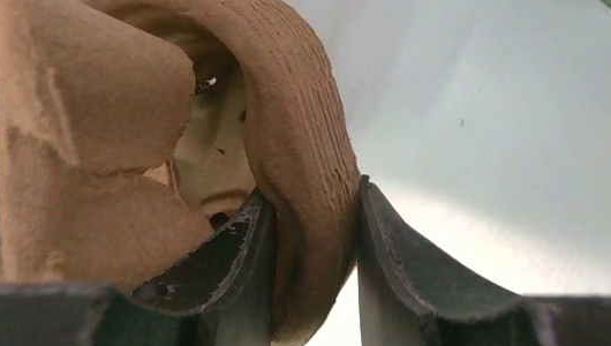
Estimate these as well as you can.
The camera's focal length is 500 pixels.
point x=266, y=263 camera distance: 4.5 inches
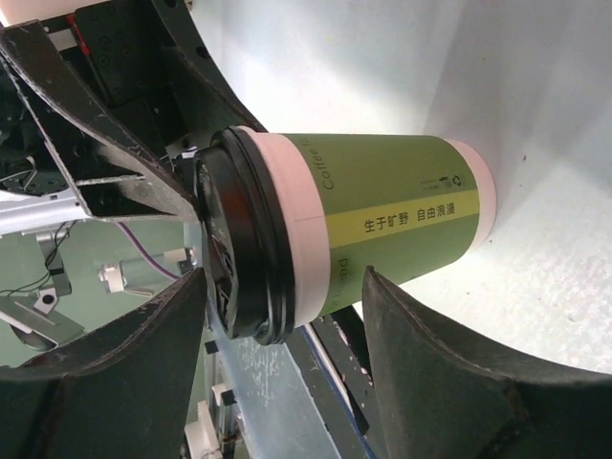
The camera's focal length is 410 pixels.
the cup at pixel x=385, y=225 camera distance: 6.2 inches
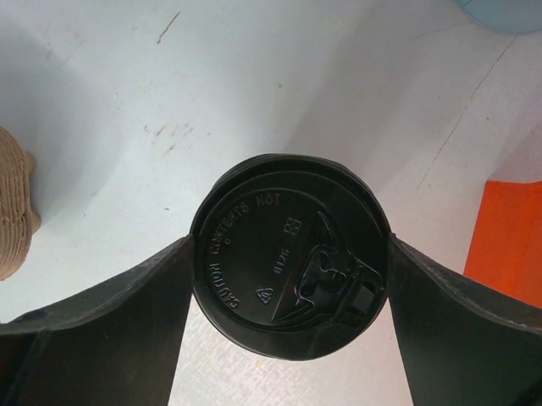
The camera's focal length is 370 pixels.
point x=133, y=265 camera distance: 10.8 inches
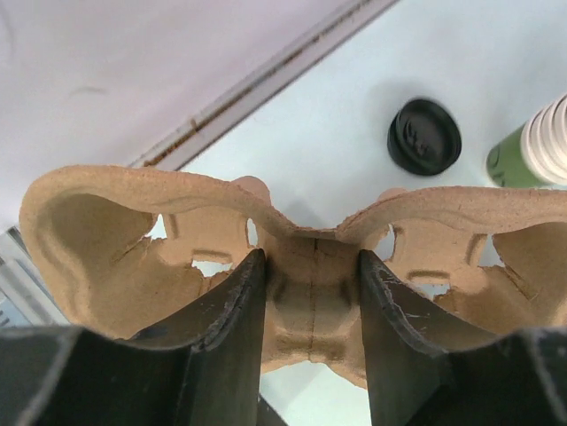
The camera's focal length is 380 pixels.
the pulp cup carrier at pixel x=99, y=221 camera distance: 5.7 inches
